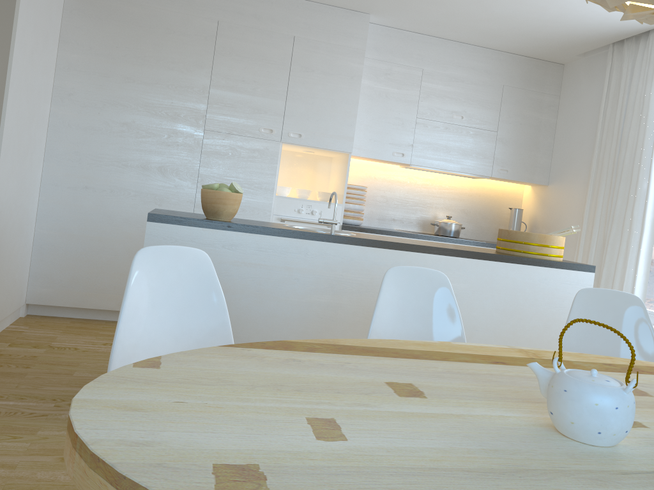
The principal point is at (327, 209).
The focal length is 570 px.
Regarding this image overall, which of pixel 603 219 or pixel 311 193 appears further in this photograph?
pixel 311 193

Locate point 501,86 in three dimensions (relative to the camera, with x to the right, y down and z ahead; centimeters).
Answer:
(159, -113, 518)

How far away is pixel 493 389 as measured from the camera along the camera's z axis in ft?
4.14

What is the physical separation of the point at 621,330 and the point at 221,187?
1.85m

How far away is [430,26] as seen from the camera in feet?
15.6

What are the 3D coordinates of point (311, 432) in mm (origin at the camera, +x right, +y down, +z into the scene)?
(-24, 352, 892)

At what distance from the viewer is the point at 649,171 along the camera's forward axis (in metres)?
4.13

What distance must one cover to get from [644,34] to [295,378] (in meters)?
4.38

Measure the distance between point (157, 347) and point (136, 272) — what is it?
23 cm

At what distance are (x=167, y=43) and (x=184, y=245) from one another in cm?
226

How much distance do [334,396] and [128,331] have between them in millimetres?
785

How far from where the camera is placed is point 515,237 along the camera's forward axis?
3.22m

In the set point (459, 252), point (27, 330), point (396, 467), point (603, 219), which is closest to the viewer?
point (396, 467)

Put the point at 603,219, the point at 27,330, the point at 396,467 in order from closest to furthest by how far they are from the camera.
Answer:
the point at 396,467 < the point at 27,330 < the point at 603,219

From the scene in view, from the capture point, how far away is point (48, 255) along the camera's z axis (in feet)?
13.6

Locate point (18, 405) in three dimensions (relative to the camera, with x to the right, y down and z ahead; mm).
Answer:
(-1410, 896, 2581)

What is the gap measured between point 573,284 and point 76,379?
8.96 feet

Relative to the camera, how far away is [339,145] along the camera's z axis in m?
4.63

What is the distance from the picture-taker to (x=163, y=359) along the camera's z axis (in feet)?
3.82

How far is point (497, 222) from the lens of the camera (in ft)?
18.5

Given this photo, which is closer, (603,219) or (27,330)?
(27,330)

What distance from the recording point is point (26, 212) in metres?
3.84

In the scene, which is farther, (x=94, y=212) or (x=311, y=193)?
(x=311, y=193)
